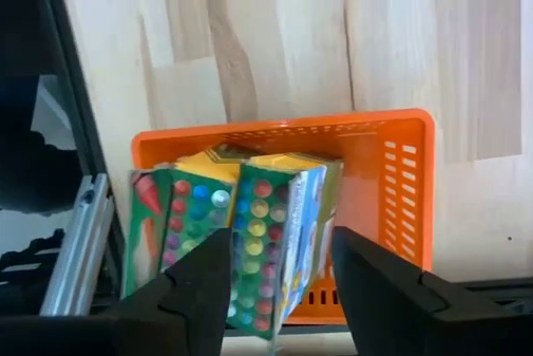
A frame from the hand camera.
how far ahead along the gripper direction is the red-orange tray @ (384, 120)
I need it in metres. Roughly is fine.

Something like 0.07 m.

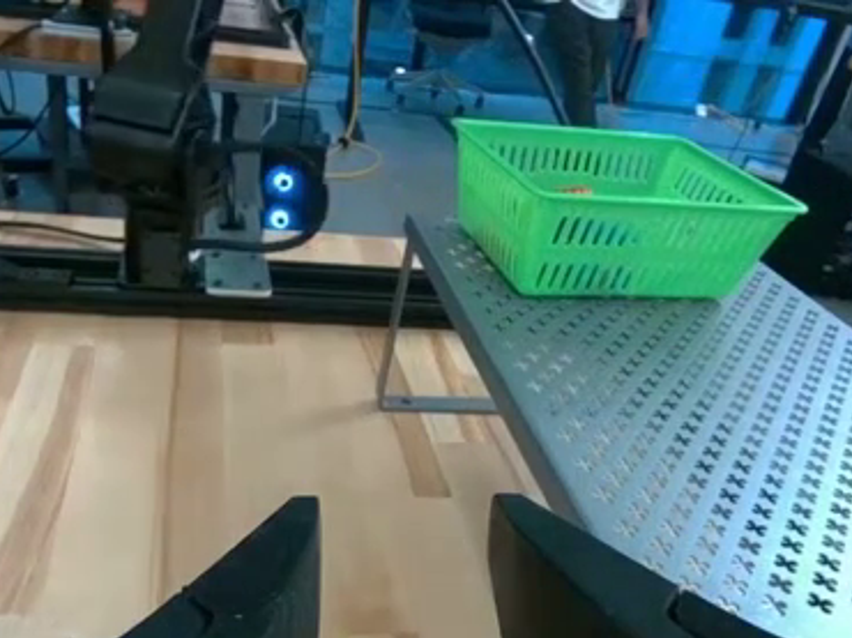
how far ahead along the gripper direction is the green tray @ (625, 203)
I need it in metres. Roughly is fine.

Something like 0.26 m.

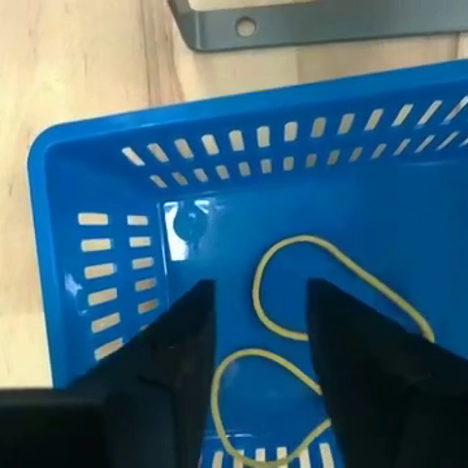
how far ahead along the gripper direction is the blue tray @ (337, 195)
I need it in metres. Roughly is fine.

Something like 0.04 m.

